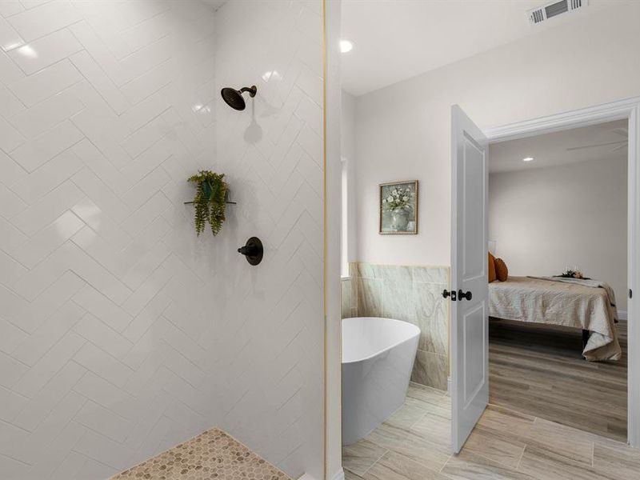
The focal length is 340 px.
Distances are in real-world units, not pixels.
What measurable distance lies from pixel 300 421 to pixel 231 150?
4.56ft

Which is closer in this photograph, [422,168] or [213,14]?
[213,14]

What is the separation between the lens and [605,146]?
203 inches

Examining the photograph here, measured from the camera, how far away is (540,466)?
1870 mm

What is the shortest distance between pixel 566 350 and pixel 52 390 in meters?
4.71

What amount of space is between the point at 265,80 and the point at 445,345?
93.6 inches

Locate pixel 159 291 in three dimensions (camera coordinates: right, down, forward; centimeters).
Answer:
(-79, 25, 165)

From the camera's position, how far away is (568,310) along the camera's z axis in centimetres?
381

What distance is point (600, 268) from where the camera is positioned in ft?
19.1

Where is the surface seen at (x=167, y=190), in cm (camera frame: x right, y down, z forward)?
(-76, -25, 168)

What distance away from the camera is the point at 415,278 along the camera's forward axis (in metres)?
2.98

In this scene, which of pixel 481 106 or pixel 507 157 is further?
pixel 507 157

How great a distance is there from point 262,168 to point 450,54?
1921mm

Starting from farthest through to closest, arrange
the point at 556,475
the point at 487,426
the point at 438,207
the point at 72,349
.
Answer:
the point at 438,207 > the point at 487,426 > the point at 556,475 > the point at 72,349

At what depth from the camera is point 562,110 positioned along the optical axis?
7.55ft

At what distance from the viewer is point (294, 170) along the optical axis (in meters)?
1.57

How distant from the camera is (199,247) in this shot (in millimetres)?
1823

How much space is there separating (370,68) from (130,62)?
76.0 inches

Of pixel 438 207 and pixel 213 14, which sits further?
pixel 438 207

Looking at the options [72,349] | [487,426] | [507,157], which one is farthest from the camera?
[507,157]

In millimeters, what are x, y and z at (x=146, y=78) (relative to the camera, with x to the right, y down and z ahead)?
(-833, -774, 1601)

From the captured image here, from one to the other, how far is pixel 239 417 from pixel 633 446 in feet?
7.46

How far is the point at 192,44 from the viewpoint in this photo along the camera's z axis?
1.80 metres
